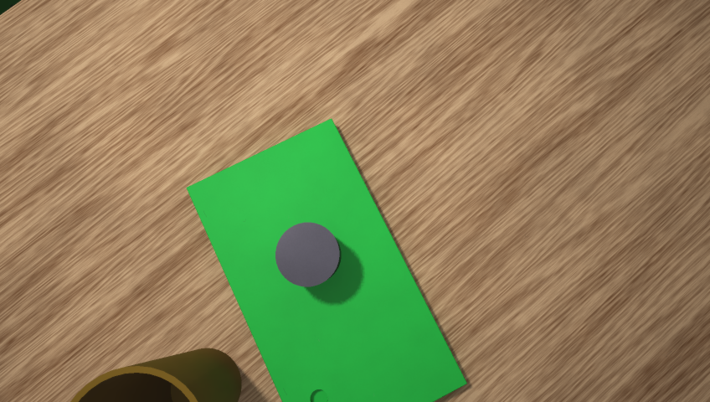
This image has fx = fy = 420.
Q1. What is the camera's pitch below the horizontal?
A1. 82 deg

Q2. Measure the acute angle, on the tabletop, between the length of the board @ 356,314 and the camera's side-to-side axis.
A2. 63 deg

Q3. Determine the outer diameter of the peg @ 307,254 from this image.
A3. 0.039 meters

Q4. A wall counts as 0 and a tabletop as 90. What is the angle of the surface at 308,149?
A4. 90 deg

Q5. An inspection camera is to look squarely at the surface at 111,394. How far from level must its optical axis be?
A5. 7 deg

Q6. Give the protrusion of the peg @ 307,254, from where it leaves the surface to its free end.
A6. 0.036 meters

